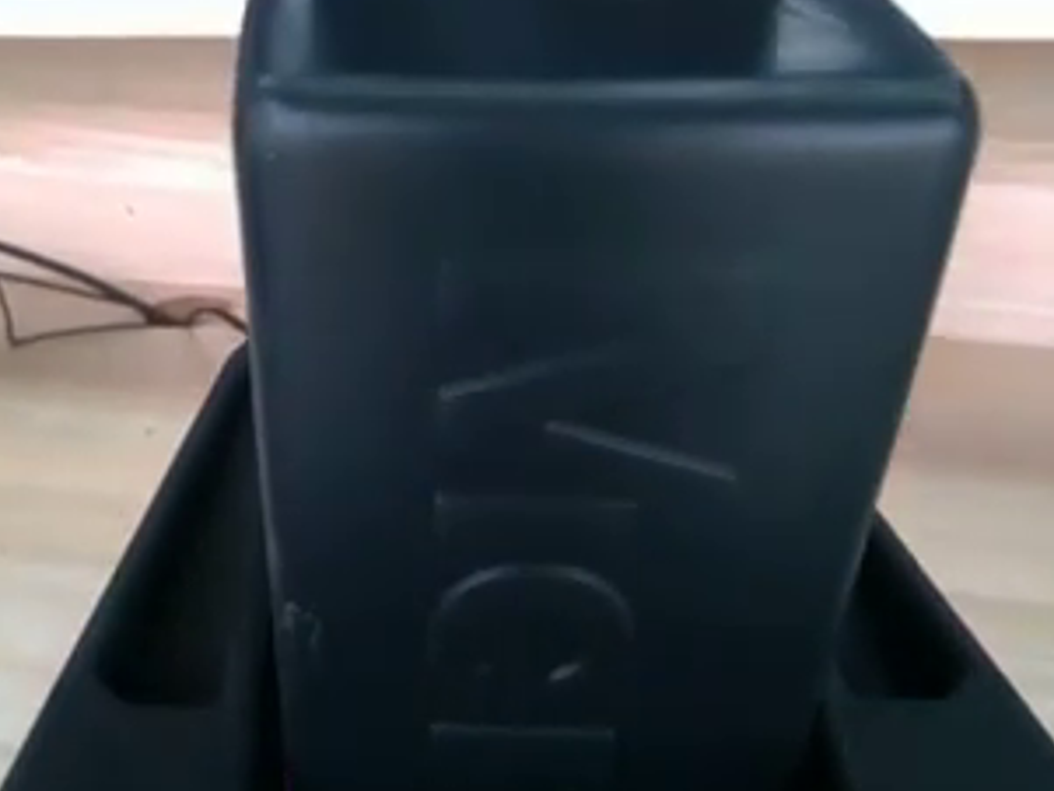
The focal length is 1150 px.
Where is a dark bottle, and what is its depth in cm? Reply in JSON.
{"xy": [604, 124], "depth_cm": 5.4}
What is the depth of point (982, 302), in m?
0.53
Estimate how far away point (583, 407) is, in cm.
6.2
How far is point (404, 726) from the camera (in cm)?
7.6
